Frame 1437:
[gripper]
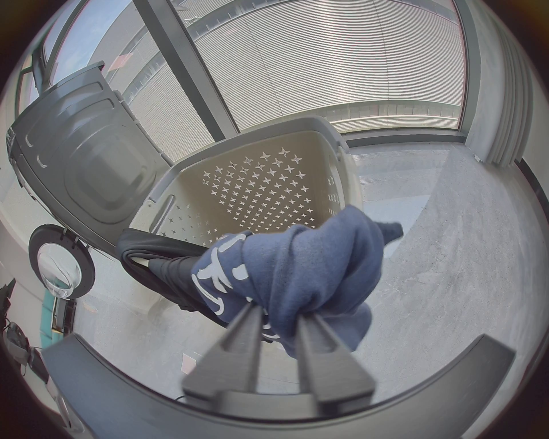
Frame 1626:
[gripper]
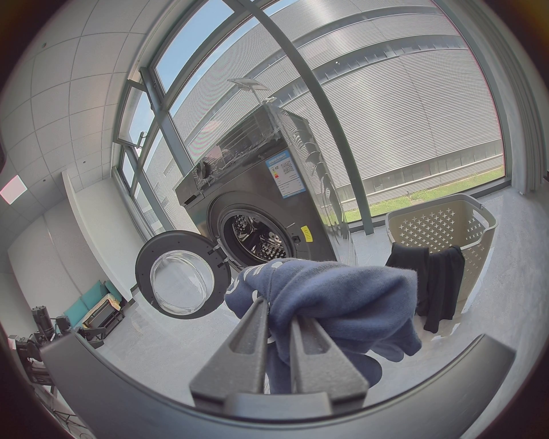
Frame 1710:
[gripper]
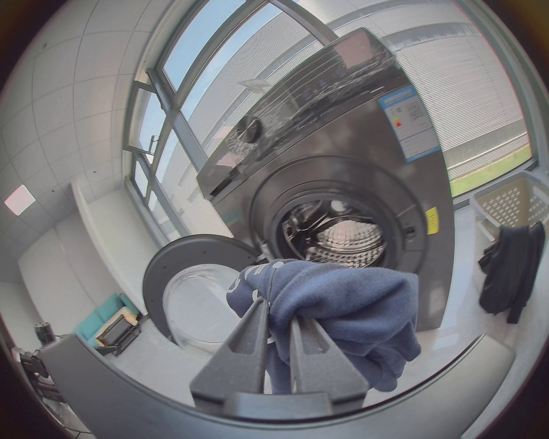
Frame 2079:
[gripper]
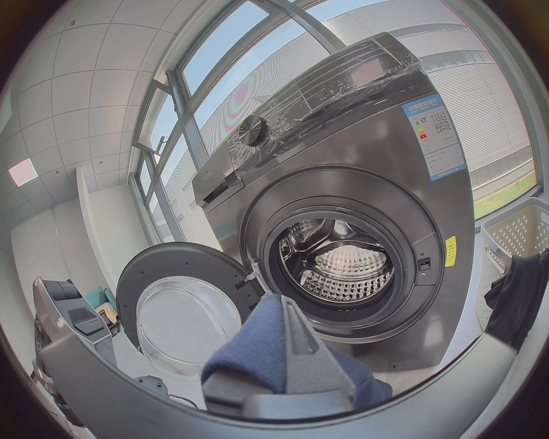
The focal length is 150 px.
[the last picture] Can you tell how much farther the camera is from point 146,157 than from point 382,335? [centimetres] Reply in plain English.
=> The range offset of point 146,157 beyond point 382,335 is 189.1 cm.
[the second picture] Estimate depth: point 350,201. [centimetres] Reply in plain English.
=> From the lens, point 350,201 is about 107.3 cm away.
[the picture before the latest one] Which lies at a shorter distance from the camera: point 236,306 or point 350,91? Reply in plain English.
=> Between point 236,306 and point 350,91, the one more in the foreground is point 236,306.
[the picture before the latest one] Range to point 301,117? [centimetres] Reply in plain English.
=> Point 301,117 lies at roughly 22.4 cm from the camera.
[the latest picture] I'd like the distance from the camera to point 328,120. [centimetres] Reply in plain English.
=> The distance between the lens and point 328,120 is 18.5 cm.
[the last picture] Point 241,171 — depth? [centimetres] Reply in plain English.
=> The range from the camera to point 241,171 is 29.7 cm.
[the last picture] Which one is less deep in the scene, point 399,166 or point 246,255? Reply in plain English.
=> Weighing point 399,166 against point 246,255 for camera distance, the nearer is point 399,166.
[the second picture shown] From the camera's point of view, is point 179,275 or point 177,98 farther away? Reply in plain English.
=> Of point 177,98 and point 179,275, the more remote from the camera is point 177,98.
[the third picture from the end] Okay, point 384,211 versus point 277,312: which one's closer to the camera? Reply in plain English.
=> From the camera's viewpoint, the closer of point 384,211 and point 277,312 is point 277,312.
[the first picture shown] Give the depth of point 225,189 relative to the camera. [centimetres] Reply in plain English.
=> The z-distance from the camera to point 225,189 is 38.1 cm.
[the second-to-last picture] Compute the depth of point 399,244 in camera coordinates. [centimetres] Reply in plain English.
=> The depth of point 399,244 is 25.2 cm.
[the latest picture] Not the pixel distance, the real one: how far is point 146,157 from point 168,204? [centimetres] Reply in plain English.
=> The real-world distance between point 146,157 and point 168,204 is approximately 106.1 cm.
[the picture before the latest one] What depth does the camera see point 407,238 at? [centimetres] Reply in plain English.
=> From the look of it, point 407,238 is 23.8 cm from the camera.
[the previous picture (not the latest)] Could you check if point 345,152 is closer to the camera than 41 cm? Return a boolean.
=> True
